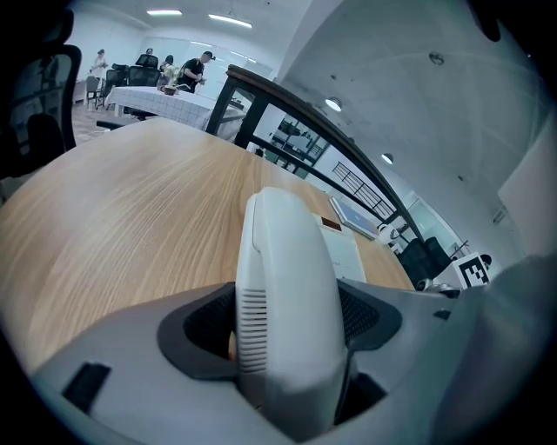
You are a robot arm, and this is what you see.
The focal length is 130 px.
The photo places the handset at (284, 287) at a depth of 7 cm.
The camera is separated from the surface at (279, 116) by 490 cm.
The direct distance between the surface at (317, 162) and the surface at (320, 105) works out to 269 cm.
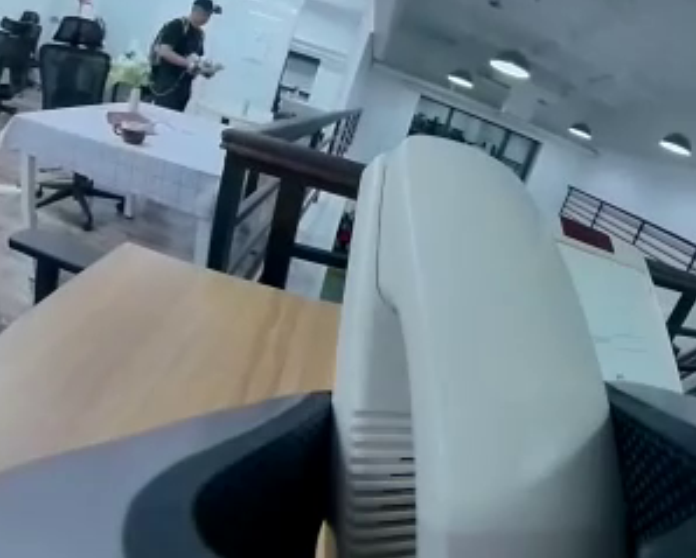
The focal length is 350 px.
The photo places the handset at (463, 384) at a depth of 7 cm.
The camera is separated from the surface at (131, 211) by 225 cm.
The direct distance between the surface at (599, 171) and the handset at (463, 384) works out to 736 cm.
